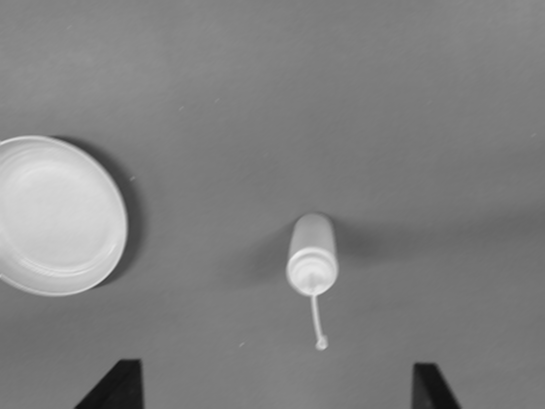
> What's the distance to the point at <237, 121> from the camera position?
21.5 in
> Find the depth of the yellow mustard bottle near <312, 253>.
17.2 in
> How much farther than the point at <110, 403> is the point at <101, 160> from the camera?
17.5 in
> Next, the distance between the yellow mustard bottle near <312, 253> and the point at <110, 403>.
12.6 in
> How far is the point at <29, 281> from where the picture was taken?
23.7 in
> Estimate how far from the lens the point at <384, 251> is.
22.3 in
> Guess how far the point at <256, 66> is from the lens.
20.7 in
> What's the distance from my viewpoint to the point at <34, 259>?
23.9 in
